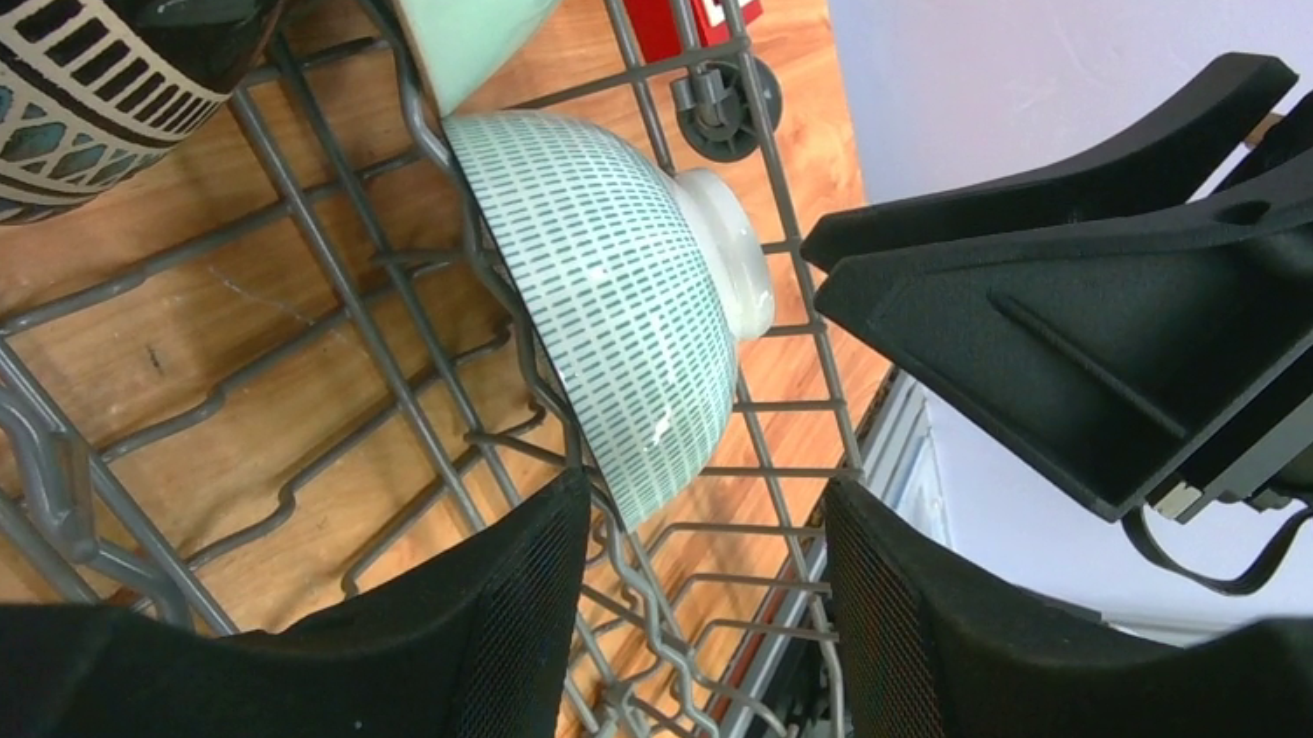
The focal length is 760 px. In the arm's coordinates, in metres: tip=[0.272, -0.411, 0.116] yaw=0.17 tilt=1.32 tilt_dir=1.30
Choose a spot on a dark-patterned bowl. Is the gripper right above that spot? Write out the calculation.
Dark-patterned bowl: pixel (104, 49)
Spot straight below the gripper: (620, 486)
Error right in the picture: about -0.099 m
Error up in the picture: about 0.042 m
Picture right, in the arm's axes = (cos(yaw), sin(yaw)) = (cos(0.17), sin(0.17)) = (0.986, 0.169)
Picture up, in the arm's axes = (-sin(yaw), cos(yaw)) = (-0.169, 0.986)
Move = error right * picture right + error up * picture up = -0.099 * (0.986, 0.169) + 0.042 * (-0.169, 0.986) = (-0.105, 0.025) m
New position = tip + move = (0.272, -0.411) + (-0.105, 0.025) = (0.167, -0.386) m
Length of the move = sqrt((-0.105)^2 + 0.025^2) = 0.108 m
Lined up (within 0.02 m)? 0.108 >= 0.02, so no
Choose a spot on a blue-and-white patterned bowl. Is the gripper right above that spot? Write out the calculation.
Blue-and-white patterned bowl: pixel (630, 250)
Spot straight below the gripper: (620, 486)
Error right in the picture: about -0.013 m
Error up in the picture: about 0.046 m
Picture right, in the arm's axes = (cos(yaw), sin(yaw)) = (cos(0.17), sin(0.17)) = (0.986, 0.169)
Picture up, in the arm's axes = (-sin(yaw), cos(yaw)) = (-0.169, 0.986)
Move = error right * picture right + error up * picture up = -0.013 * (0.986, 0.169) + 0.046 * (-0.169, 0.986) = (-0.021, 0.043) m
New position = tip + move = (0.272, -0.411) + (-0.021, 0.043) = (0.251, -0.368) m
Length of the move = sqrt((-0.021)^2 + 0.043^2) = 0.048 m
Lined up (within 0.02 m)? 0.048 >= 0.02, so no
